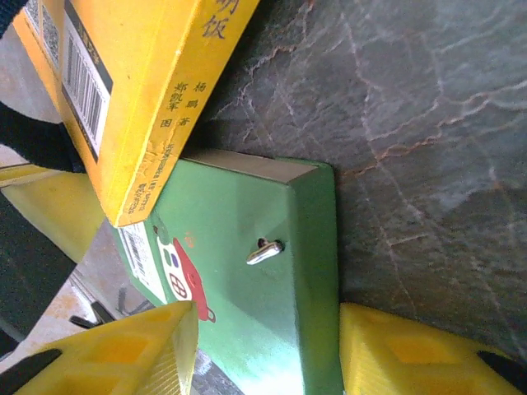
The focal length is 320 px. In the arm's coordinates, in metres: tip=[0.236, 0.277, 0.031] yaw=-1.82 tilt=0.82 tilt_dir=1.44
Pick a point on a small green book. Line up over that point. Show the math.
Small green book: at (263, 272)
Going straight down, the gripper lands at: (268, 315)
Error right in the picture: about 0.002 m
Error up in the picture: about 0.020 m
Picture right, in the arm's axes = (cos(yaw), sin(yaw)) = (cos(-1.82), sin(-1.82)) = (-0.247, -0.969)
Picture up, in the arm's axes = (-sin(yaw), cos(yaw)) = (0.969, -0.247)
Move = error right * picture right + error up * picture up = 0.002 * (-0.247, -0.969) + 0.020 * (0.969, -0.247) = (0.019, -0.007) m
New position = tip + move = (0.236, 0.277) + (0.019, -0.007) = (0.255, 0.270) m
Distance to move = sqrt(0.019^2 + (-0.007)^2) = 0.02025 m
Lined up before the move (within 0.02 m)? 0.02025 >= 0.02, so no
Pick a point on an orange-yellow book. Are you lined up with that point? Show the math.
Orange-yellow book: at (124, 91)
Going straight down, the gripper lands at: (268, 315)
Error right in the picture: about -0.039 m
Error up in the picture: about 0.059 m
Picture right, in the arm's axes = (cos(yaw), sin(yaw)) = (cos(-1.82), sin(-1.82)) = (-0.247, -0.969)
Picture up, in the arm's axes = (-sin(yaw), cos(yaw)) = (0.969, -0.247)
Move = error right * picture right + error up * picture up = -0.039 * (-0.247, -0.969) + 0.059 * (0.969, -0.247) = (0.067, 0.023) m
New position = tip + move = (0.236, 0.277) + (0.067, 0.023) = (0.303, 0.300) m
Distance to move = sqrt(0.067^2 + 0.023^2) = 0.071 m
Lined up (within 0.02 m)? 0.071 >= 0.02, so no
